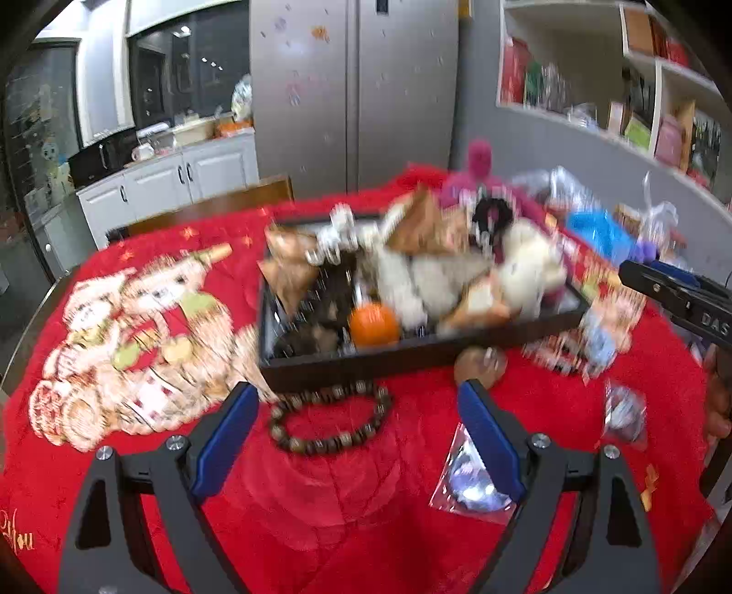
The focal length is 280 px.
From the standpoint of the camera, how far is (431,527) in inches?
4.87

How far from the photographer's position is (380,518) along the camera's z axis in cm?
13.0

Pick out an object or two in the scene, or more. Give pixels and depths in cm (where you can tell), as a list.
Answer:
- orange (373,323): 19.6 cm
- dark tray (411,354): 19.0 cm
- brown bead bracelet (329,420)
- clear packet (471,489)
- red blanket (320,503): 13.7 cm

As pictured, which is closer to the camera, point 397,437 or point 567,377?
point 397,437

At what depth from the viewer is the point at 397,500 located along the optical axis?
0.14m

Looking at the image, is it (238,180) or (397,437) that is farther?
(238,180)

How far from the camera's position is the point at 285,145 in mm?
1017

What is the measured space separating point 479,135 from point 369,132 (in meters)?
0.49

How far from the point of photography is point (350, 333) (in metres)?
0.20

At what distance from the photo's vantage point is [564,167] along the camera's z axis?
646 mm

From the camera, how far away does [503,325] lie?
0.19 m

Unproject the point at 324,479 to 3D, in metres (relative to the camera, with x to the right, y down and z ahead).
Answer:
(-0.022, 0.108, 0.149)

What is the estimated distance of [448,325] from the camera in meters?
0.21

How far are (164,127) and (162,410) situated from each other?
2.04 m

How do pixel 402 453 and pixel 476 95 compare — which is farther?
pixel 476 95

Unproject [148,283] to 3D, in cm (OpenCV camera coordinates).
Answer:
(-27.5, -2.8, 29.1)

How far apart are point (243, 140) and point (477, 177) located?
4.857 feet

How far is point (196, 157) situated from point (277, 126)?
2.147 ft
